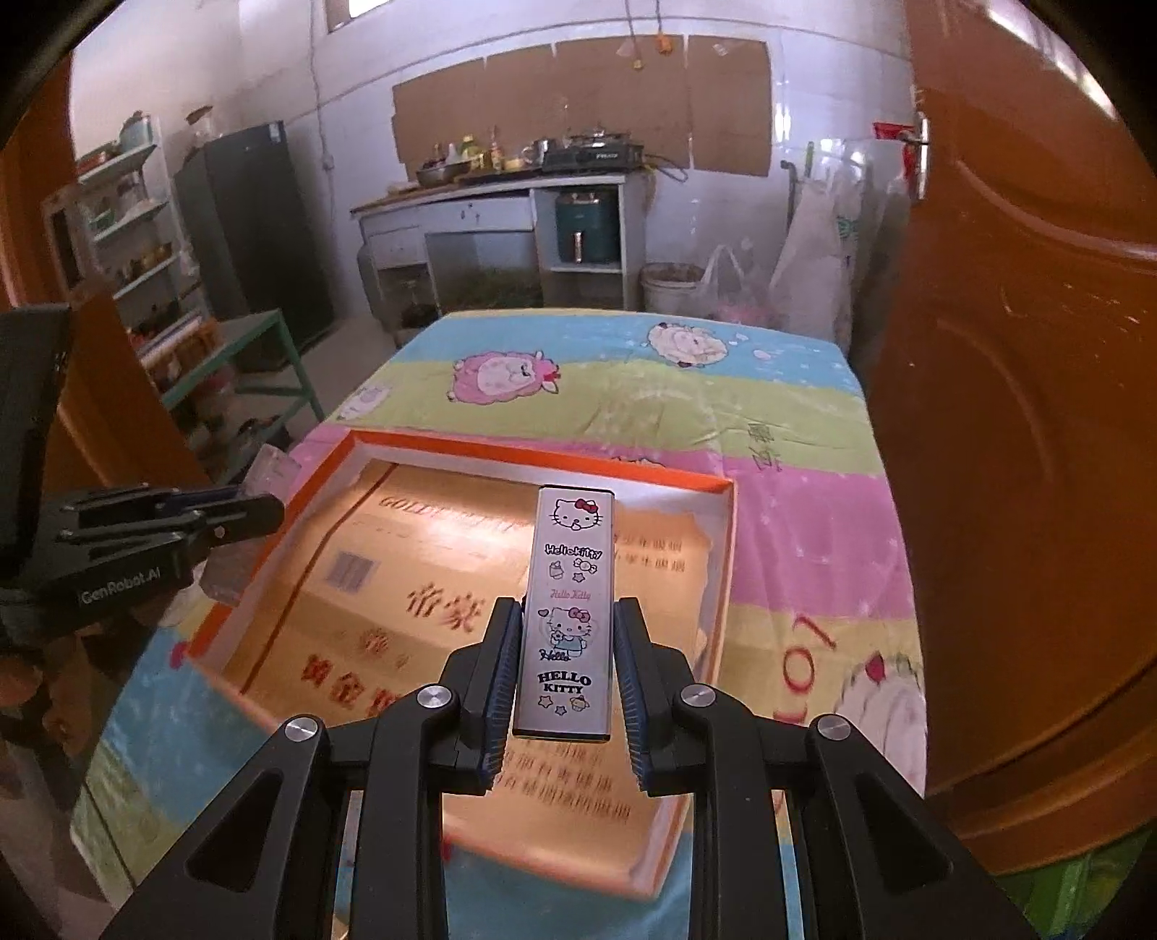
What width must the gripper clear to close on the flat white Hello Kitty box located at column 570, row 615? 2.3 cm
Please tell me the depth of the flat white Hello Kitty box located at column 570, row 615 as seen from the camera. 11.7 cm
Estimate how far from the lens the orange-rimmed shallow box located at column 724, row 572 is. 22.3 cm
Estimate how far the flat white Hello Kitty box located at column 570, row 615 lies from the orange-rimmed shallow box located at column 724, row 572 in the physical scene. 13.3 cm
